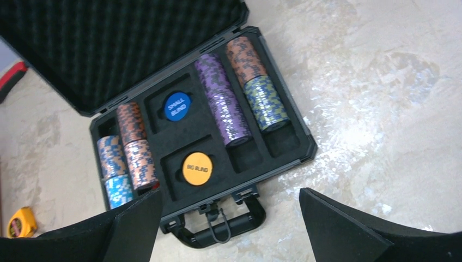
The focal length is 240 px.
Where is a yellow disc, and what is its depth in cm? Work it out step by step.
Position in the image: (198, 166)
Opposite edges: (197, 152), (197, 185)
Size in pixels = 185 − 152 = 33 px
Physical size ≈ 4.8 cm
Distance = focal length × physical size ÷ size in pixels = 240 × 4.8 ÷ 33 = 34.9 cm
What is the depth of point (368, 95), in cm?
32.2
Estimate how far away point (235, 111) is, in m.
0.314
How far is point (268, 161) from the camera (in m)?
0.299
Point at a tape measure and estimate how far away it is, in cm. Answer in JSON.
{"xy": [21, 225], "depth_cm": 47.6}
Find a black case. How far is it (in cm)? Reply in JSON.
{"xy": [113, 51], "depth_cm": 37.5}
